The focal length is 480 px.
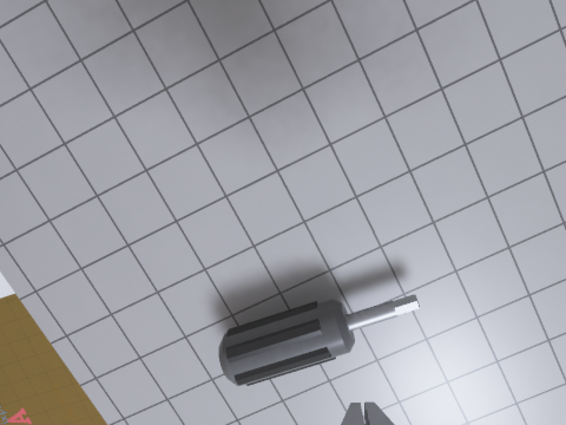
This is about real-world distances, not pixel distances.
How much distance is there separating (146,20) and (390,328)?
16.4 centimetres

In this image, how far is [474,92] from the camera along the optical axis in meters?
0.186

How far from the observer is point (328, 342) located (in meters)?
0.193

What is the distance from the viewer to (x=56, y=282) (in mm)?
224

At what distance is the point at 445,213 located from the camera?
0.655 feet

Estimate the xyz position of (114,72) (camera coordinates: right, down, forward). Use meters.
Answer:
(-0.067, -0.056, 0.198)

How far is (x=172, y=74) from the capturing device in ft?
0.644

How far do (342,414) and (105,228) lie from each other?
0.455 feet

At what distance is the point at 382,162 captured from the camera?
19.7 cm

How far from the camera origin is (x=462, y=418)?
0.223 metres

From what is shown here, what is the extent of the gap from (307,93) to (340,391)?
137 millimetres

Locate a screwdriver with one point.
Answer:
(298, 338)

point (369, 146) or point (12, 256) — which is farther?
point (12, 256)

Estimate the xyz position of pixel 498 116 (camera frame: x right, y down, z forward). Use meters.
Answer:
(0.086, -0.039, 0.188)

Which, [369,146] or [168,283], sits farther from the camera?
[168,283]

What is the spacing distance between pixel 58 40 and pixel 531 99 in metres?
0.188

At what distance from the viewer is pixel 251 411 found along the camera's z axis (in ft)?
0.763
